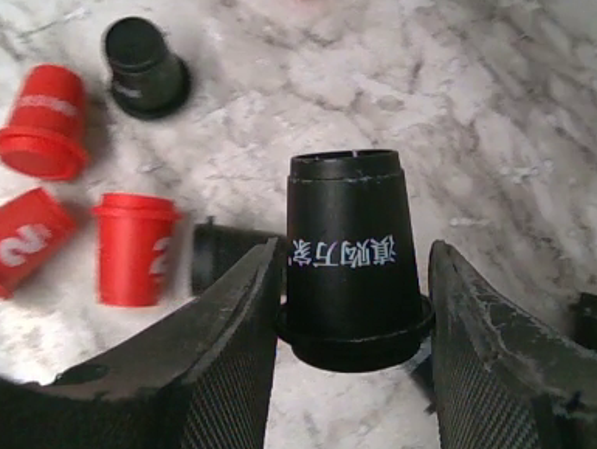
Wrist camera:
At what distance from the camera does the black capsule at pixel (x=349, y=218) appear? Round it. Roughly 12 cm from the viewpoint.
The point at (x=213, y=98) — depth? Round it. The point at (x=213, y=98) sits about 29 cm away.
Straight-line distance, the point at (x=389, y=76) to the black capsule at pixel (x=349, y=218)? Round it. Just about 19 cm.
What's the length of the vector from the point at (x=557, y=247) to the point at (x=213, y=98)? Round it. Straight line: 18 cm.
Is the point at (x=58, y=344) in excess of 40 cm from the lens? nope
